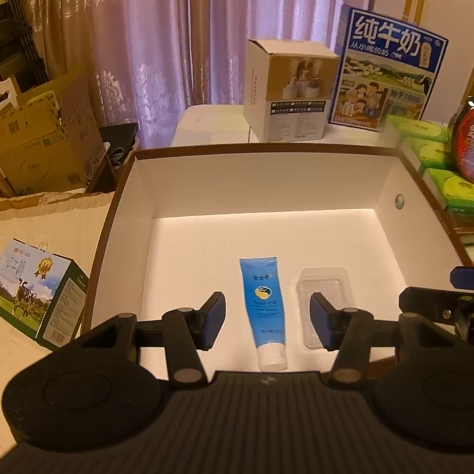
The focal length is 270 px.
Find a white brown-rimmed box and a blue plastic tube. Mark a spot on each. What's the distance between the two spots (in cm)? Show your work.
White brown-rimmed box: at (261, 182), depth ≈ 34.2 cm
Blue plastic tube: at (263, 306), depth ≈ 28.9 cm
Offset across the image ≈ 14.4 cm
Depth offset = 34.2 − 28.9 = 5.3 cm
Distance = √(offset across the image² + depth offset²) = √(14.4² + 5.3²) = 15.3 cm
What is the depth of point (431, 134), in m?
0.41
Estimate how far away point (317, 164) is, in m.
0.33
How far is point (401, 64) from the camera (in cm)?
44.0
